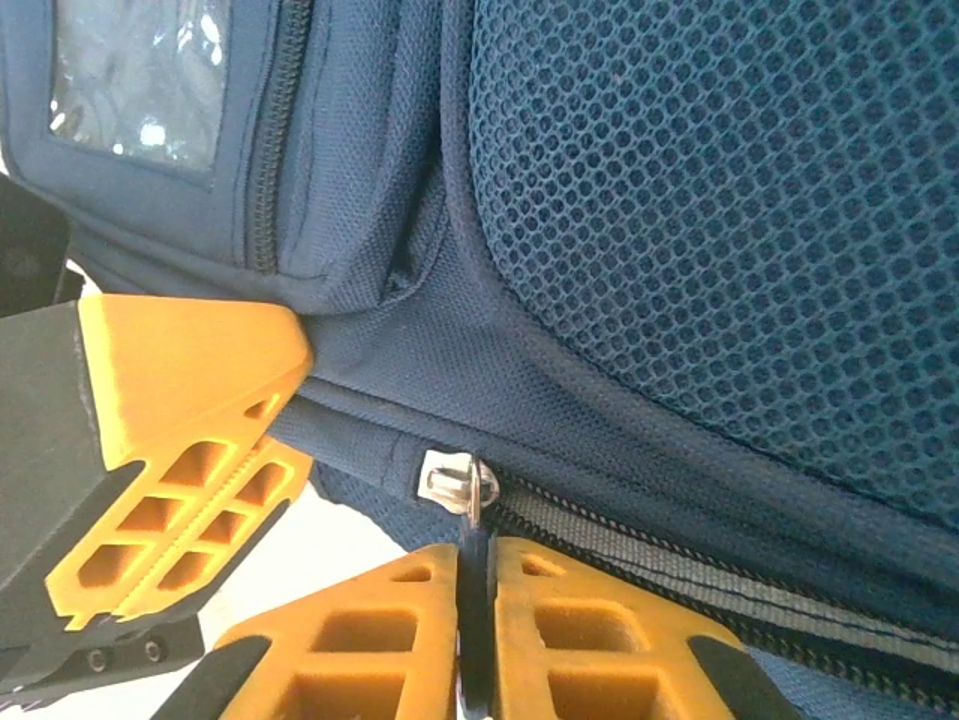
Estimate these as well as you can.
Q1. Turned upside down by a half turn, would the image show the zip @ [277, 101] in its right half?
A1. yes

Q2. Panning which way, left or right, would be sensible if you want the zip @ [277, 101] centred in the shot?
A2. left

